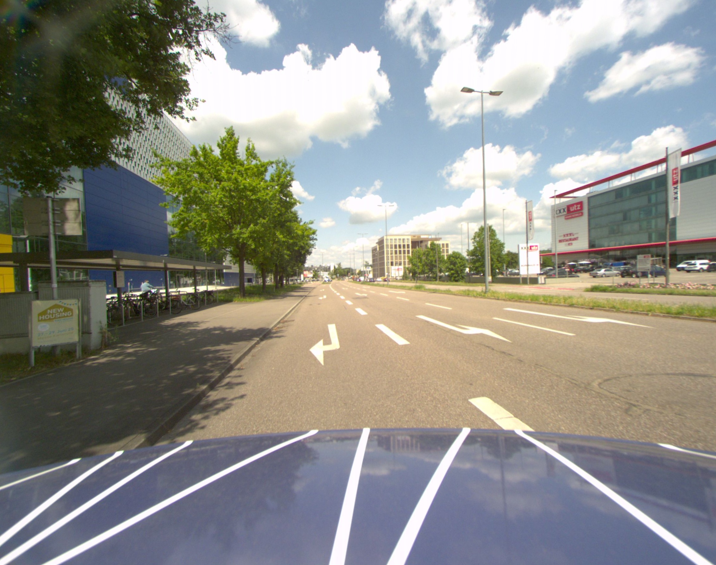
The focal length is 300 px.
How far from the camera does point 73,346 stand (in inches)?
241

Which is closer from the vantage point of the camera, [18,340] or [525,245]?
[18,340]

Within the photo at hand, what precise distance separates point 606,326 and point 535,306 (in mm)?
4601

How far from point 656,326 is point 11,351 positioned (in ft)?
48.9

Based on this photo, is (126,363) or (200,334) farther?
(200,334)

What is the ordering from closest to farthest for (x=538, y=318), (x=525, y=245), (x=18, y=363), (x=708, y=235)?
(x=18, y=363) → (x=538, y=318) → (x=525, y=245) → (x=708, y=235)

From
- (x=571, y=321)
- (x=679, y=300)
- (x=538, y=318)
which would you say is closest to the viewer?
(x=571, y=321)

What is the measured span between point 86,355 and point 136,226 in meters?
39.5

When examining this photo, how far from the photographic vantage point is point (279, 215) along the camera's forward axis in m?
27.4

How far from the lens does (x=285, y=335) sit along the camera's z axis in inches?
379

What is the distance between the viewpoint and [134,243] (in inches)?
1491

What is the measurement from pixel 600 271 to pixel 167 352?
196 ft

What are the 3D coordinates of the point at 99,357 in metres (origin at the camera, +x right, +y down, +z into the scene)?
(-5.77, 1.69, 6.85)

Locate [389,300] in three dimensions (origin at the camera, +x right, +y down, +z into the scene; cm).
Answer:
(213, 120, 1931)

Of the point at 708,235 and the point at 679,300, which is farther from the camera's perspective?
the point at 708,235

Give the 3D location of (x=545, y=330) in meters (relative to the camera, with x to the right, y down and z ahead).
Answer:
(4.91, 1.23, 7.53)

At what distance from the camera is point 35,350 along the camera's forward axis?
22.2 feet

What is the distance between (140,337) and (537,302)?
14.6m

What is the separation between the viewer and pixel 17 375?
560cm

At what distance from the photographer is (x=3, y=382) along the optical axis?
5.37 m

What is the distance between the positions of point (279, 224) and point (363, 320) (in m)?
19.1

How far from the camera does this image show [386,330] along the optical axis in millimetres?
9144

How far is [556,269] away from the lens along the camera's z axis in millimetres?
42666
